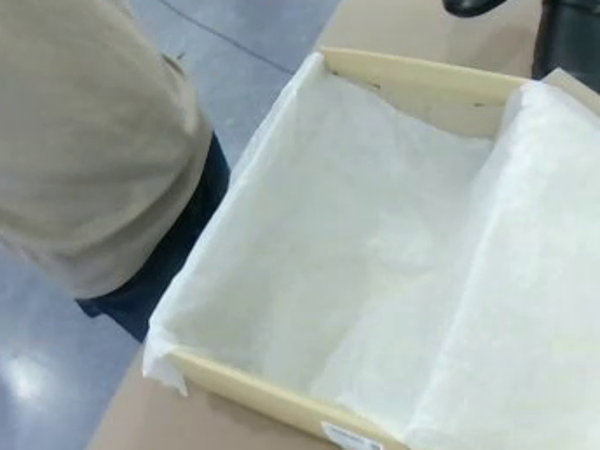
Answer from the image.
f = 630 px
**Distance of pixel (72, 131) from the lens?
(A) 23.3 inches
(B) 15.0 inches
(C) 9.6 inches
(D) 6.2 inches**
A

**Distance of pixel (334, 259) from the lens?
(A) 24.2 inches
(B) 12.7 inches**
A

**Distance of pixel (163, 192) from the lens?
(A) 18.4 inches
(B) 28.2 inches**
B

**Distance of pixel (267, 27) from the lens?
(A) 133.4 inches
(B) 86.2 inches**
B

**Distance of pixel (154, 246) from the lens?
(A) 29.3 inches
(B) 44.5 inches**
A

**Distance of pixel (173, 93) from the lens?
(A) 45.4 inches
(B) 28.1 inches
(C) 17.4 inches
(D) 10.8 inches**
B

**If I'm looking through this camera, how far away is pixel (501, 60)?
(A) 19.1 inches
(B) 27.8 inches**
B

